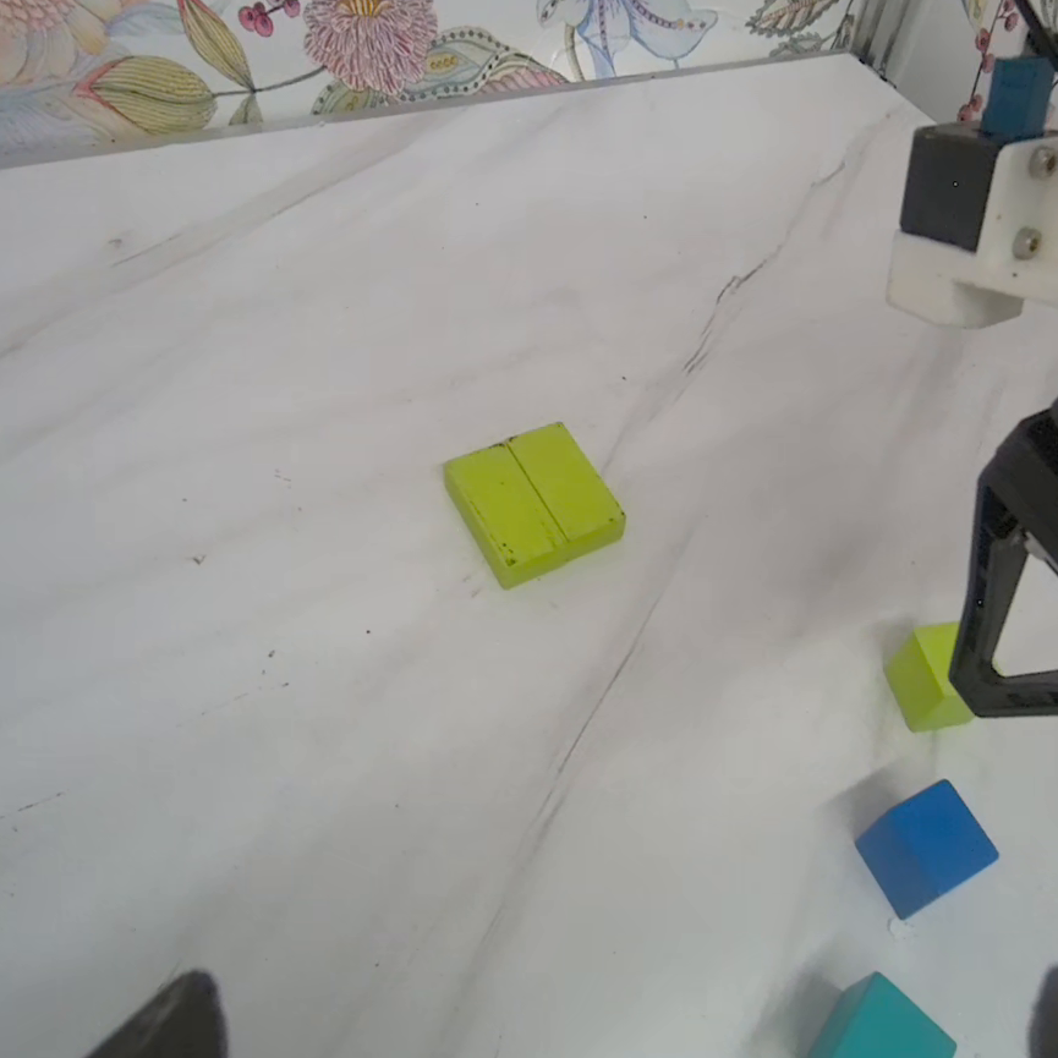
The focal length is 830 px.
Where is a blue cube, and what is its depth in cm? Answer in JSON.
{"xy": [925, 849], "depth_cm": 28.0}
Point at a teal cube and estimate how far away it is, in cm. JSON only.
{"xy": [883, 1052], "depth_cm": 24.2}
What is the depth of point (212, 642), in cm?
31.0
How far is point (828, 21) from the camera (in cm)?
75.4
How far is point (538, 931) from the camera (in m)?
0.27
